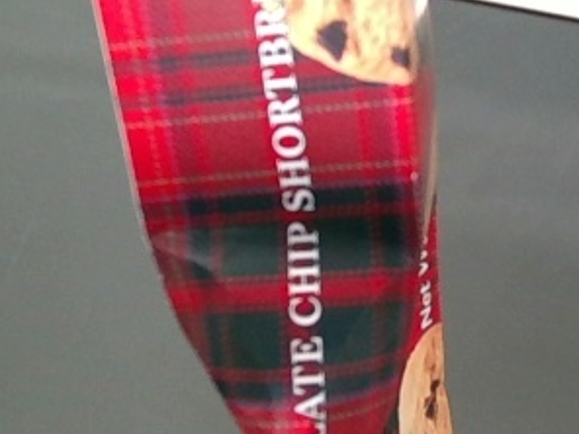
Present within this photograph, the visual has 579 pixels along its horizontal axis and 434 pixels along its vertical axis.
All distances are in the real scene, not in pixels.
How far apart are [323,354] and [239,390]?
0.01 meters

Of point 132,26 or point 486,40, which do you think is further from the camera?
point 486,40

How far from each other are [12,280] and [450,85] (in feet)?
1.20

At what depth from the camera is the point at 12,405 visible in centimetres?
64.4

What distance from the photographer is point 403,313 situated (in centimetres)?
10.1

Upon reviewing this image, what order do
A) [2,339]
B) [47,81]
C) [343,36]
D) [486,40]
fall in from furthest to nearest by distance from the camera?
[2,339] > [47,81] > [486,40] > [343,36]

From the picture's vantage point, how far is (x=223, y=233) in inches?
3.86

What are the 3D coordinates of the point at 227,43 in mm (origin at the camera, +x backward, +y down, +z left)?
(-90, -20, 7)

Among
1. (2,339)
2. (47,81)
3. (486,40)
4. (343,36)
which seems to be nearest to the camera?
(343,36)

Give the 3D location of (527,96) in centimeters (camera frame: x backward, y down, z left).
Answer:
(-49.5, -8.1, -16.0)

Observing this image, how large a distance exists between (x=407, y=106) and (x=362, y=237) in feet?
0.06

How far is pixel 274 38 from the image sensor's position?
0.291 ft

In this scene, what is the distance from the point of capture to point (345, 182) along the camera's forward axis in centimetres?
9.4

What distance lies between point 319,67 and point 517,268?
1.529ft

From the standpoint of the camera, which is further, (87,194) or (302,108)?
(87,194)

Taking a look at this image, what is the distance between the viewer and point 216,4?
8.9cm

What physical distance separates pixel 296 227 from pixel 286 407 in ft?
0.08

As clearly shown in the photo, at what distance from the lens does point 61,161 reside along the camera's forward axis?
1.911ft

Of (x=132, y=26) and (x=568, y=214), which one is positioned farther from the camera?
(x=568, y=214)

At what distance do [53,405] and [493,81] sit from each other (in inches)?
16.80

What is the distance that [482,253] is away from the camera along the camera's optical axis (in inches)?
20.76

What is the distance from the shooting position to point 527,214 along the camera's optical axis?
0.51m

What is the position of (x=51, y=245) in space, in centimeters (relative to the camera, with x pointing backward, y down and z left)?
(-60.1, 2.1, 17.7)
